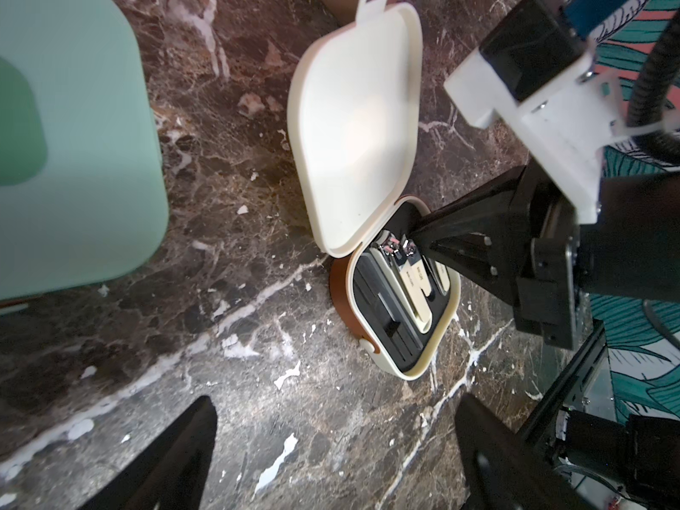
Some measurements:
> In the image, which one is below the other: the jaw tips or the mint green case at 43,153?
The jaw tips appear below the mint green case at 43,153 in the image.
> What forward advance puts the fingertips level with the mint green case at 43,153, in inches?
Close to 1.4 in.
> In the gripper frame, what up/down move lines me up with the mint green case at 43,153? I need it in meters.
The gripper should go 0.071 m up.
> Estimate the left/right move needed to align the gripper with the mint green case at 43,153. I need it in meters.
Probably 0.096 m to the left.
